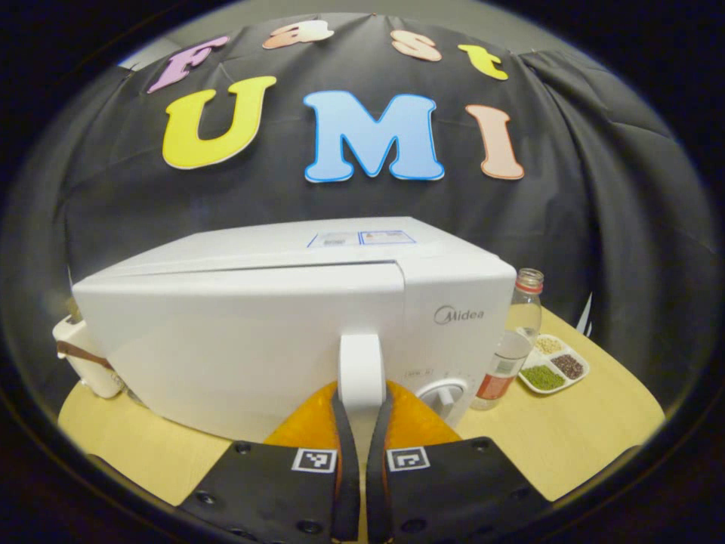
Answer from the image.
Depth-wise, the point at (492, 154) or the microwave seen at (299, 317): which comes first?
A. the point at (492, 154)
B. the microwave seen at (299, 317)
B

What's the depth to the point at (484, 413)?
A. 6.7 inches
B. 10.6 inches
B

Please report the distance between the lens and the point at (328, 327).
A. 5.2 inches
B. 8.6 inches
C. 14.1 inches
A

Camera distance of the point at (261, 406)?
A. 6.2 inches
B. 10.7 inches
A

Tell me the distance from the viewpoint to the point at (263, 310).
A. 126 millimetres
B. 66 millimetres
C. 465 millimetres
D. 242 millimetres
A

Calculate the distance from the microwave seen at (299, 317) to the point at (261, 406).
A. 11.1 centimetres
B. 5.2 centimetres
A

